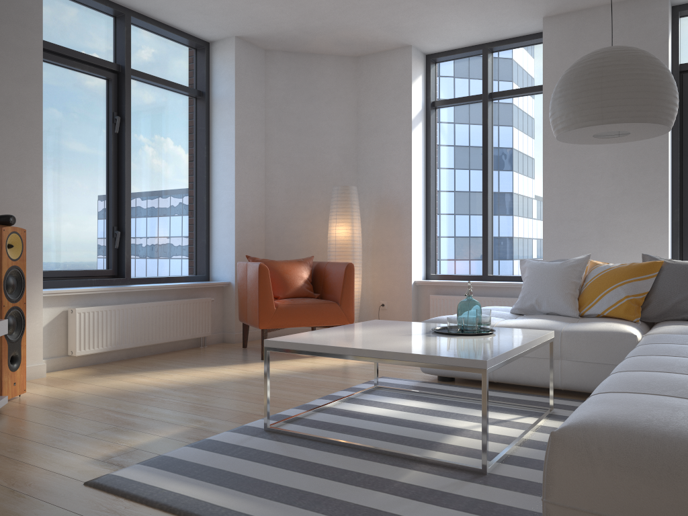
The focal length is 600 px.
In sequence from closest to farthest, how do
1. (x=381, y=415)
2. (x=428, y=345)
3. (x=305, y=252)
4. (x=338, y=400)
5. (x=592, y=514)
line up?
(x=592, y=514) < (x=428, y=345) < (x=381, y=415) < (x=338, y=400) < (x=305, y=252)

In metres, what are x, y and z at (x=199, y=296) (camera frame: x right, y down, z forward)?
(-1.36, 0.36, 5.61)

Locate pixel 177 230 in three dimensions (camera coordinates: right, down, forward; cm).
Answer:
(-162, -27, 580)

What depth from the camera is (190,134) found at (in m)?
5.94

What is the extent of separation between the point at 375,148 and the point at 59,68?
3.04m

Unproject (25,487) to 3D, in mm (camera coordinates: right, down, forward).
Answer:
(-1159, 834, 2166)

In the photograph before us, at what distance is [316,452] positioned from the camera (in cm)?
251

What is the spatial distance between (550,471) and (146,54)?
17.1ft

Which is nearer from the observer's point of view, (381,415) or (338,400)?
(381,415)

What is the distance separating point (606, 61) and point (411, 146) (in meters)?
3.30

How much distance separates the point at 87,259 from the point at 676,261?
445 centimetres

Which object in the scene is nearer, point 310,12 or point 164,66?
point 310,12

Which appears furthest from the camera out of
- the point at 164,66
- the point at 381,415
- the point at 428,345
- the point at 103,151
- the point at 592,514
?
the point at 164,66

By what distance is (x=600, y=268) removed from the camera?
4110 millimetres

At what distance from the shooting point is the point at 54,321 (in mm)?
4388

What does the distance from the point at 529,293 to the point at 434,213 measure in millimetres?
2295

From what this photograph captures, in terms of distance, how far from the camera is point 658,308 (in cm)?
382

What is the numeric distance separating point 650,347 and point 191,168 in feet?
14.9

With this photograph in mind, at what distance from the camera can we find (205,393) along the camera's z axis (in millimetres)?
3669

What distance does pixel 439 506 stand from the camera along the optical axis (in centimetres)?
196

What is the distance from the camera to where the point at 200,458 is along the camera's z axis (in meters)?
2.44

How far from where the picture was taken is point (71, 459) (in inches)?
96.8

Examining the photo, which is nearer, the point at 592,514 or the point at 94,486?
the point at 592,514
